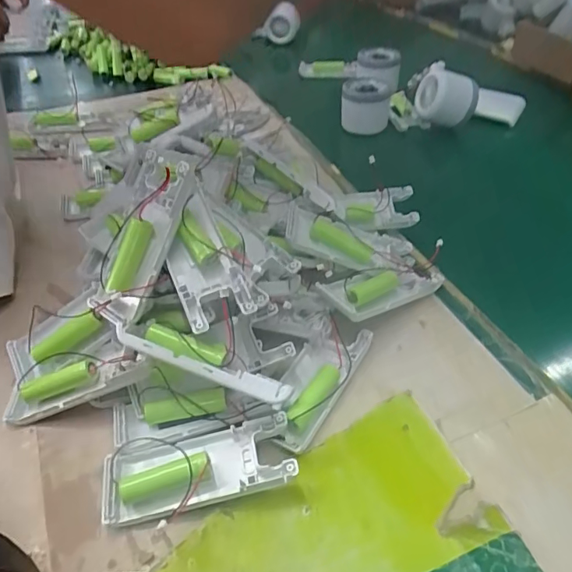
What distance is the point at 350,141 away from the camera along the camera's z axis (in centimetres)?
67.2

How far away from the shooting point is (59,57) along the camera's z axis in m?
0.93

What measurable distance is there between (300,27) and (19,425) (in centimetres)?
84.8

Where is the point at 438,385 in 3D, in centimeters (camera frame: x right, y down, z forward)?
(9.9, 6.5, 33.1)

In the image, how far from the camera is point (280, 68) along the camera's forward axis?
102.3cm

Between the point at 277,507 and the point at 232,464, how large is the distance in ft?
0.11

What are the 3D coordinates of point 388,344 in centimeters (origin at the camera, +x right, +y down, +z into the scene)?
(7.2, 4.1, 36.0)

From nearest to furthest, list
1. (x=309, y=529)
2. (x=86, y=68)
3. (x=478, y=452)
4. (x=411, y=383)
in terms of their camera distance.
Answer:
(x=309, y=529), (x=478, y=452), (x=411, y=383), (x=86, y=68)

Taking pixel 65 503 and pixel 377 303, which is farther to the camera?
pixel 377 303

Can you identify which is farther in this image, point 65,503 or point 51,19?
point 51,19

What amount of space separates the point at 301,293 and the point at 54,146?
0.41 meters

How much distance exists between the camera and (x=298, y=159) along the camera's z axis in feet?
1.77

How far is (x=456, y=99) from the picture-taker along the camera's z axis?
0.61 metres

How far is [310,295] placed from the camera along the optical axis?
373 mm

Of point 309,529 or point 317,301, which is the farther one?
point 317,301

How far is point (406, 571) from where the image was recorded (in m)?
0.25

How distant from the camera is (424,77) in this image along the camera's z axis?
62.6 centimetres

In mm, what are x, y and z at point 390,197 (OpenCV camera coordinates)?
(94, -79, 457)

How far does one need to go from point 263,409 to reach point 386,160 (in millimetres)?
469

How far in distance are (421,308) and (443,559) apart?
0.18 metres

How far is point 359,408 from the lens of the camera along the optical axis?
326 millimetres

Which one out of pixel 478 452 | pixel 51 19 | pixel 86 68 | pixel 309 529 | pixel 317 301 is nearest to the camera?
pixel 309 529

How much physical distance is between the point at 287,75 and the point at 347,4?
17.3cm
